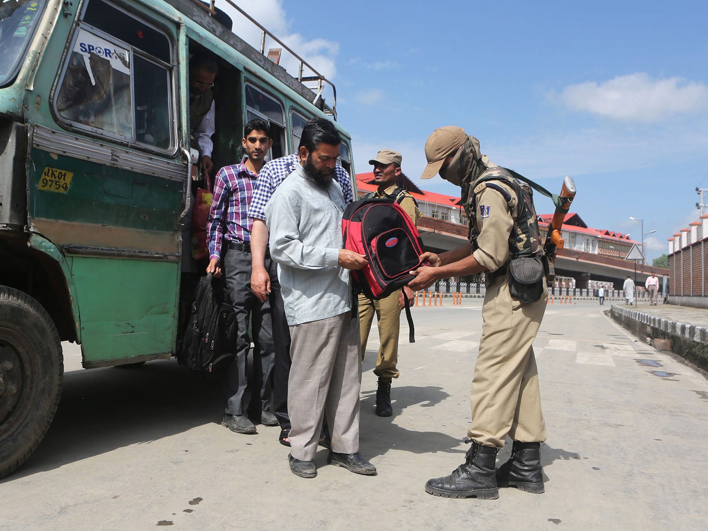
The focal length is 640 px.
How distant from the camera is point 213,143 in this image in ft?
19.1

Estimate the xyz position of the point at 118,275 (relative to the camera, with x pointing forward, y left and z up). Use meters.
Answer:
(3.74, 1.40, -0.06)

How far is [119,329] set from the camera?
147 inches

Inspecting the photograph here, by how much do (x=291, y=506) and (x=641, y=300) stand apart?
168ft

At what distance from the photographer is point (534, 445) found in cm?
349

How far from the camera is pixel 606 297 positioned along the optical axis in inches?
2672

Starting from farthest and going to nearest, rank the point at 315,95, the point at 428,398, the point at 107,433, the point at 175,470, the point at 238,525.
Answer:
the point at 315,95 > the point at 428,398 > the point at 107,433 > the point at 175,470 > the point at 238,525

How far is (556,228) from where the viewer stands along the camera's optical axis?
361 cm

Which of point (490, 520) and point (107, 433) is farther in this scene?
point (107, 433)

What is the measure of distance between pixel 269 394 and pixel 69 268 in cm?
191

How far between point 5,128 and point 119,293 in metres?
1.14

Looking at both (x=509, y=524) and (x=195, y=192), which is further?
(x=195, y=192)

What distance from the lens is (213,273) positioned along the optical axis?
14.3ft

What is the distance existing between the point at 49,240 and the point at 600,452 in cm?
364

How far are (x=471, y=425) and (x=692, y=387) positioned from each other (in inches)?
215

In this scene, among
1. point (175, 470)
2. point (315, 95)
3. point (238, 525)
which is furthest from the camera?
point (315, 95)

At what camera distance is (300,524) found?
2782mm

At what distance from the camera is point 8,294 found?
10.1ft

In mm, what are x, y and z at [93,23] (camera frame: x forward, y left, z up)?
(3596, 1517, 1409)

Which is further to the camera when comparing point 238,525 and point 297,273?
point 297,273

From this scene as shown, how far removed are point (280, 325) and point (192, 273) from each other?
0.96 m

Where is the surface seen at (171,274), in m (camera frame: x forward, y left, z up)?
(4.19, 1.21, -0.06)

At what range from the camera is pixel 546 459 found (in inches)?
162
